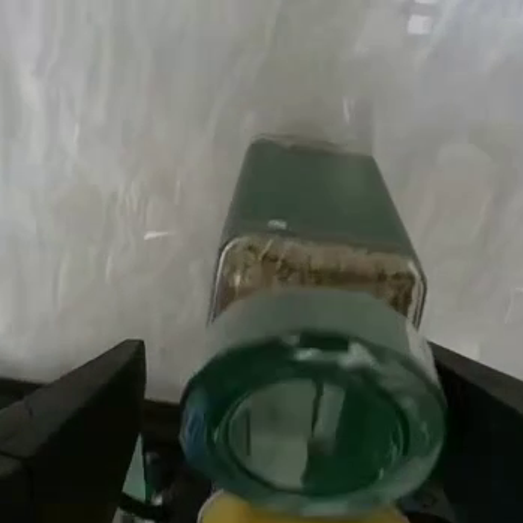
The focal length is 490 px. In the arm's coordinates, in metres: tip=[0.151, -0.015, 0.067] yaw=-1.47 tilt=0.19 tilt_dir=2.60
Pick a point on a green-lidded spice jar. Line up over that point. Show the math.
Green-lidded spice jar: at (318, 270)
Going straight down, the gripper lands at: (285, 221)
Gap right in the picture ≈ 0.007 m
Gap up in the picture ≈ 0.023 m (as if seen from straight overhead; perspective puts the point's pixel below the landing spot)
Picture right, in the arm's axes = (cos(yaw), sin(yaw)) = (cos(-1.47), sin(-1.47)) = (0.101, -0.995)
Picture up, in the arm's axes = (-sin(yaw), cos(yaw)) = (0.995, 0.101)
Move = gap right × picture right + gap up × picture up = 0.007 × (0.101, -0.995) + 0.023 × (0.995, 0.101) = (0.024, -0.005) m
New position = tip + move = (0.151, -0.015) + (0.024, -0.005) = (0.175, -0.020) m
Distance to move = √(0.024² + (-0.005)²) = 0.025 m
Lined up already (within 0.02 m)? 0.025 ≥ 0.02, so no
